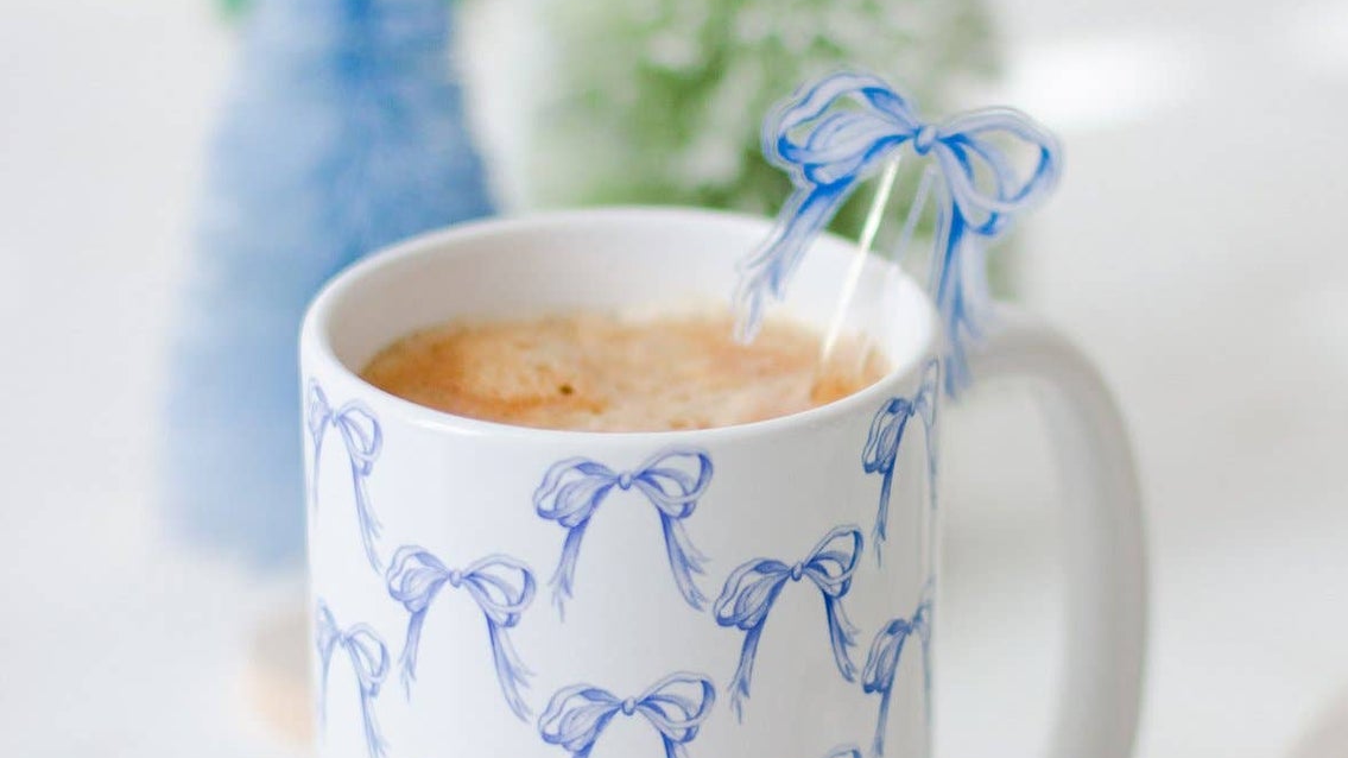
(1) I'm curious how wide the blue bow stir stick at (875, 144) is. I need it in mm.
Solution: 40 mm.
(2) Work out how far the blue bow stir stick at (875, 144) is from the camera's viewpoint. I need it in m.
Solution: 0.579 m.
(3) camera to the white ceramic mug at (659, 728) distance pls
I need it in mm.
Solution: 559 mm.
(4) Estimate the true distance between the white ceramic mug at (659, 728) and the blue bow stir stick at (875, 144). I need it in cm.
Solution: 8.5 cm.
